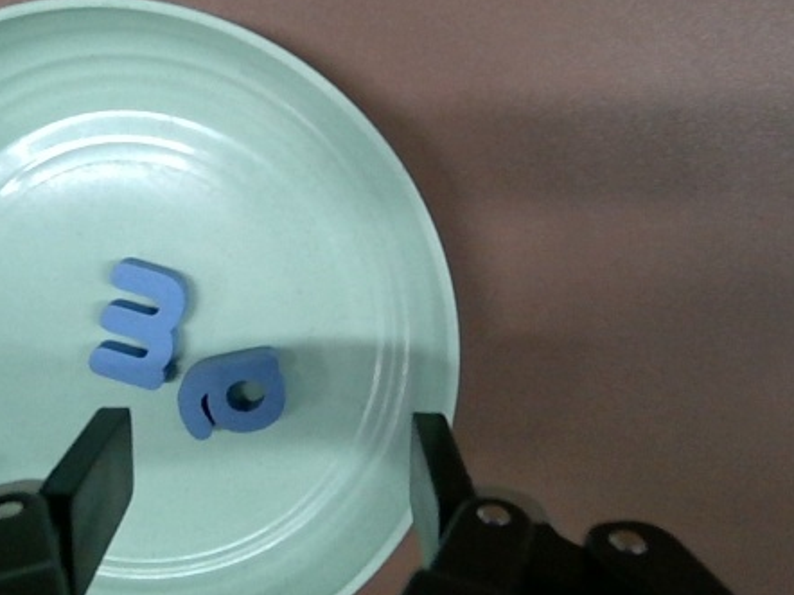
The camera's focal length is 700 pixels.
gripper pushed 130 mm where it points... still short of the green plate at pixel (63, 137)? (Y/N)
N

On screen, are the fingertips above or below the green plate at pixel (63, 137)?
below

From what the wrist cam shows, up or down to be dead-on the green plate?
up

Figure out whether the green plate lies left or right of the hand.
left

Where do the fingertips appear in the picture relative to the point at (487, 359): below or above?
below

